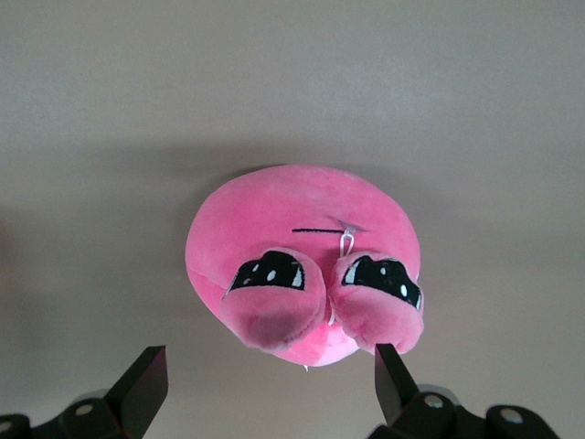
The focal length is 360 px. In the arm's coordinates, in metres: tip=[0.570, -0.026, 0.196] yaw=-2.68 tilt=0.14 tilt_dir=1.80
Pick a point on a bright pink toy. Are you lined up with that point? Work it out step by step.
Bright pink toy: at (303, 256)
Spot straight below the gripper: (273, 335)
Offset right in the picture ≈ 0.016 m
Offset up in the picture ≈ 0.028 m
Picture right, in the arm's axes = (cos(yaw), sin(yaw)) = (cos(-2.68), sin(-2.68)) = (-0.895, -0.445)
Picture up, in the arm's axes = (-sin(yaw), cos(yaw)) = (0.445, -0.895)
Move = offset right × picture right + offset up × picture up = 0.016 × (-0.895, -0.445) + 0.028 × (0.445, -0.895) = (-0.002, -0.032) m
New position = tip + move = (0.570, -0.026) + (-0.002, -0.032) = (0.568, -0.058) m
Distance to move = √((-0.002)² + (-0.032)²) = 0.032 m
Lined up (within 0.02 m)? 0.032 ≥ 0.02, so no
